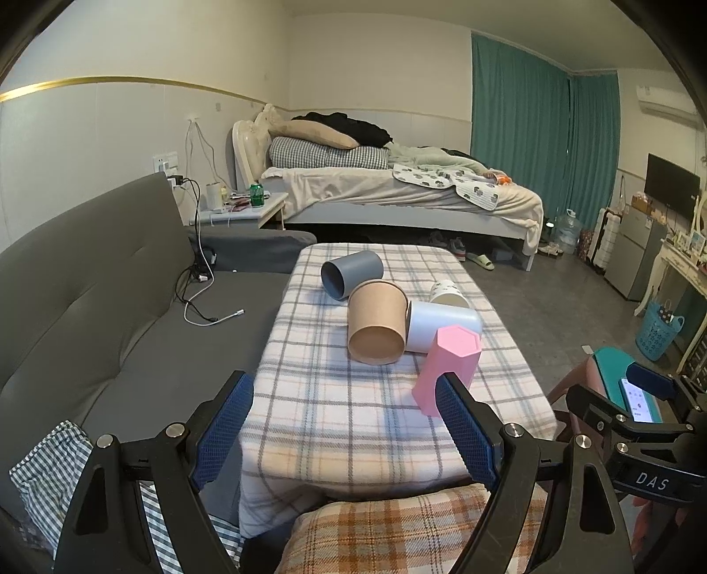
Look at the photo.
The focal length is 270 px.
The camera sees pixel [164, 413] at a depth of 0.5 metres.
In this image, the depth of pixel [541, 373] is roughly 0.9 metres.
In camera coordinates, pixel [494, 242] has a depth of 2.0 metres.
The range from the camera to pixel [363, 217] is 1.7 metres.
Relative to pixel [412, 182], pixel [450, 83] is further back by 0.6 metres.
